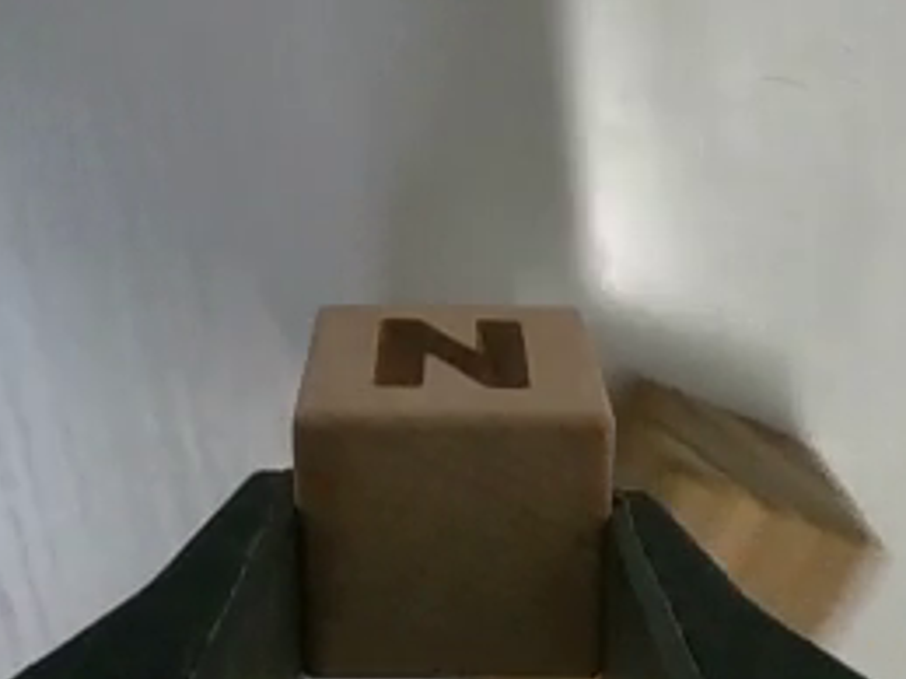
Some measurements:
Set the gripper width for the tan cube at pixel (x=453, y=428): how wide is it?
approx. 2.9 centimetres

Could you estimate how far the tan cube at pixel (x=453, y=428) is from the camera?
approx. 12.6 centimetres

